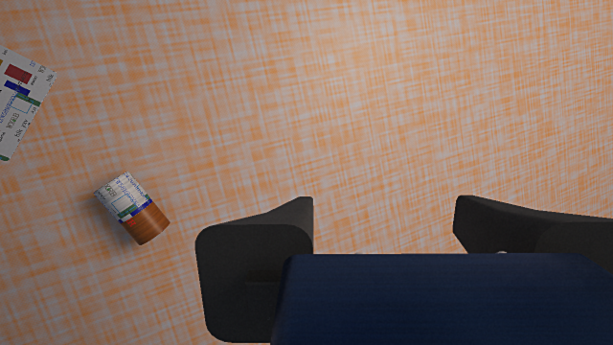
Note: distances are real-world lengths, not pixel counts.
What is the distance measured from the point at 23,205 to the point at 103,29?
0.556 feet

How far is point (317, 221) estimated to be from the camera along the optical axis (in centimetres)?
37.5

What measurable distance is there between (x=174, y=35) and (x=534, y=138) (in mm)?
526

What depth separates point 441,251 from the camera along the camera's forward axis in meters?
0.448

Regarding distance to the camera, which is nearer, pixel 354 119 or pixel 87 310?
pixel 87 310

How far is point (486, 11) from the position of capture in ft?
1.427

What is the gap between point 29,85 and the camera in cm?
26.7

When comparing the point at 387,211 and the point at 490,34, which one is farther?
the point at 490,34

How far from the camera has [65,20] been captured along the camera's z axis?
272 mm

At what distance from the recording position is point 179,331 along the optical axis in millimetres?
331

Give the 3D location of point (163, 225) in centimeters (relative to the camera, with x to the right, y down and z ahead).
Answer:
(-13.1, 4.9, 29.0)

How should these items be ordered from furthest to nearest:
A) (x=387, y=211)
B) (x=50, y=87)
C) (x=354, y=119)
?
(x=387, y=211) > (x=354, y=119) > (x=50, y=87)

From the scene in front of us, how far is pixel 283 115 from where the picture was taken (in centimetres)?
34.8

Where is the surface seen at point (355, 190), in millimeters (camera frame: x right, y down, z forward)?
(61, 22, 389)

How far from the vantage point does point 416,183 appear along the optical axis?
1.381ft

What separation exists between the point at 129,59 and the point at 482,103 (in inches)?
17.38

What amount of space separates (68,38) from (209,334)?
31.6cm
